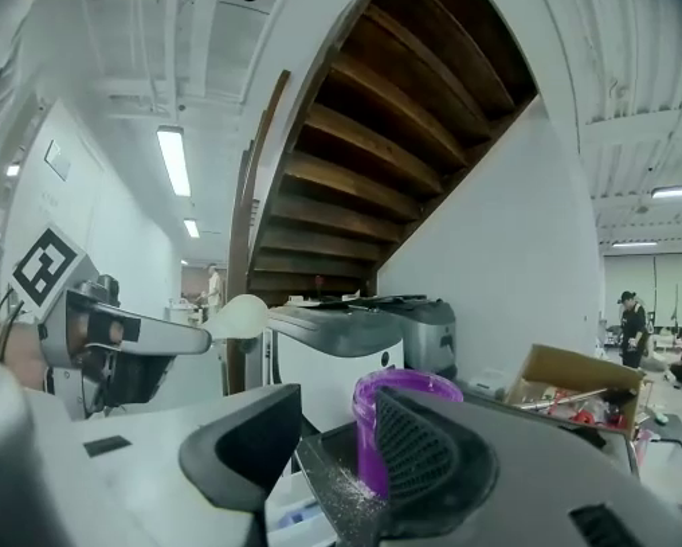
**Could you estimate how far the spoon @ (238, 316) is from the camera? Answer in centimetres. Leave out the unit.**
19.4

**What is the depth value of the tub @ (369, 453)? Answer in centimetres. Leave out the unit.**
23.3

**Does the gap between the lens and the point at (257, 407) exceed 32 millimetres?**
Yes

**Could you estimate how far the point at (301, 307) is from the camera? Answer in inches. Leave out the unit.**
33.5

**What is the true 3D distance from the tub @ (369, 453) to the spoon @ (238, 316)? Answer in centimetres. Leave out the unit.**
26.9

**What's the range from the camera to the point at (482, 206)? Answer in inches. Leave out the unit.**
49.1

